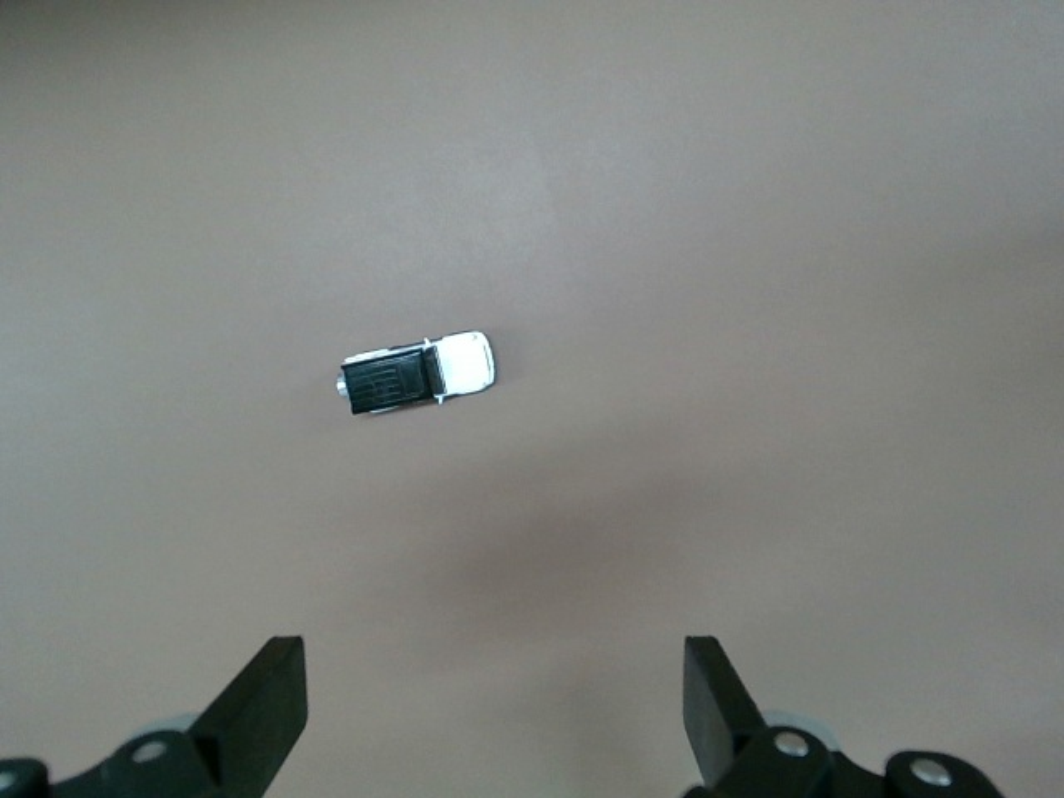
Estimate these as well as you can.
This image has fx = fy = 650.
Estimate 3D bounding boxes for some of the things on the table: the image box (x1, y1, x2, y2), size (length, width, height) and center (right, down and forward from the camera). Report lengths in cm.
- white toy car: [336, 331, 495, 414], [12.7, 5.1, 4.2], [-9.7, -2.3, 55.1] cm

